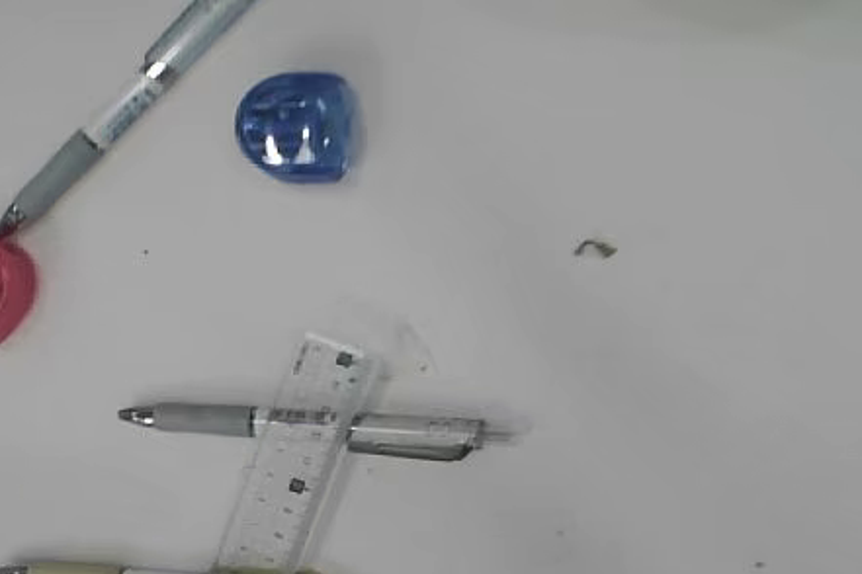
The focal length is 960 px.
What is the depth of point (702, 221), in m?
0.326
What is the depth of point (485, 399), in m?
0.346
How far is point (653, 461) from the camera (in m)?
0.333
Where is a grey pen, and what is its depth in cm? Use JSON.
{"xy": [190, 38], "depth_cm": 35.8}
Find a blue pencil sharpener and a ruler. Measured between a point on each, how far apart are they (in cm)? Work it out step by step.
Blue pencil sharpener: at (294, 122), depth ≈ 34.0 cm
Ruler: at (333, 375), depth ≈ 34.7 cm
Offset across the image ≈ 9.0 cm
Depth offset = 34.7 - 34.0 = 0.7 cm
Total distance = √(offset across the image² + depth offset²) = √(9.0² + 0.7²) = 9.0 cm
